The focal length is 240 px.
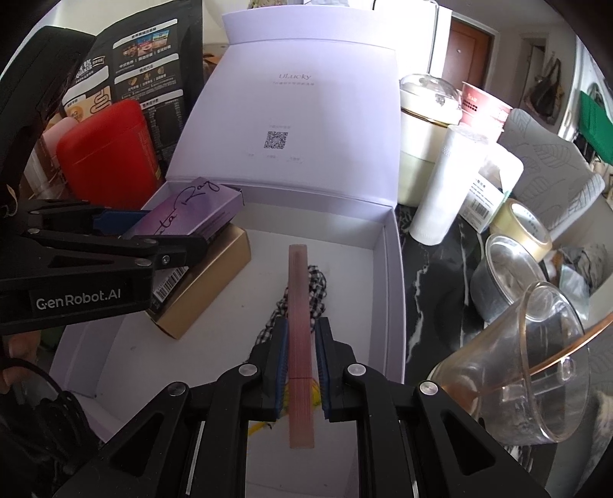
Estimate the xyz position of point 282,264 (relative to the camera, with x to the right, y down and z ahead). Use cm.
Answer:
(-1.7, 0.3, 21.0)

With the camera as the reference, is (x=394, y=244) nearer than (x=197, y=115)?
Yes

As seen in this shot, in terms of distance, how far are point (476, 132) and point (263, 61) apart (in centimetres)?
24.7

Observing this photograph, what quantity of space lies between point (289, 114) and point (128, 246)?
183mm

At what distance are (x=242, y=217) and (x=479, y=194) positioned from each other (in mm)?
292

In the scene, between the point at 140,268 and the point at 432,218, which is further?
the point at 432,218

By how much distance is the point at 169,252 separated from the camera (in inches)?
4.18

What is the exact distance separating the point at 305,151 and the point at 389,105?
0.330 ft

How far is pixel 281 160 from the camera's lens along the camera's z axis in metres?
0.19

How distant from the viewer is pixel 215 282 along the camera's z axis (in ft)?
0.58

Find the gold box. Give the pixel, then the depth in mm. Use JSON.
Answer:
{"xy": [207, 284], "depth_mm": 168}

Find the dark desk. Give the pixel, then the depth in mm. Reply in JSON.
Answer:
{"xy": [433, 268], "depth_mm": 218}

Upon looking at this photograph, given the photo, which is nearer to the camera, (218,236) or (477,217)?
(218,236)

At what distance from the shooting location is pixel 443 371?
125 millimetres

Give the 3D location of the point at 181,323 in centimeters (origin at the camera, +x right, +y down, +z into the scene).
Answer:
(-9.1, 4.7, 15.8)

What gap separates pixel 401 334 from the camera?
0.12 meters

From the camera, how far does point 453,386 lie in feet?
0.33

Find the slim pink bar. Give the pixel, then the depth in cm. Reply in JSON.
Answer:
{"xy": [301, 307], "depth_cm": 12.6}

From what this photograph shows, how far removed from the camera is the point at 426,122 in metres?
0.18

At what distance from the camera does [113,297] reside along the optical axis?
2.44 inches
